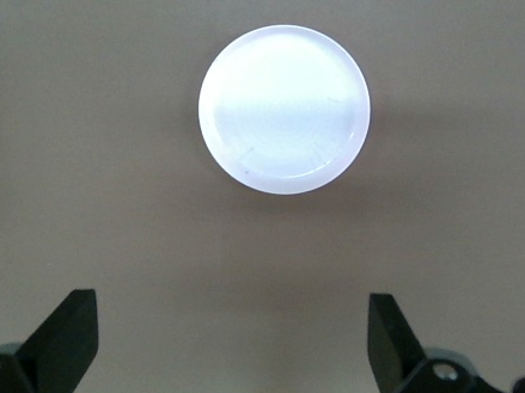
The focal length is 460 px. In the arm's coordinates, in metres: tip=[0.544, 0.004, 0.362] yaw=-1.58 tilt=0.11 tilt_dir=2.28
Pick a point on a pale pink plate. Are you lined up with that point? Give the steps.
Pale pink plate: at (282, 111)
Where the gripper would land: (280, 129)
Offset right in the image ~ 0.003 m
Offset up in the image ~ 0.020 m
Image right, in the arm's axes = (cos(yaw), sin(yaw)) = (cos(-1.58), sin(-1.58)) = (-0.009, -1.000)
Image up, in the arm's axes = (-sin(yaw), cos(yaw)) = (1.000, -0.009)
Move = offset right * image right + offset up * image up = 0.003 * (-0.009, -1.000) + 0.020 * (1.000, -0.009) = (0.020, -0.003) m
New position = tip + move = (0.544, 0.004) + (0.020, -0.003) = (0.564, 0.001) m
Distance to move = sqrt(0.020**2 + (-0.003)**2) = 0.02022 m
Lined up (within 0.02 m)? 0.02022 >= 0.02, so no
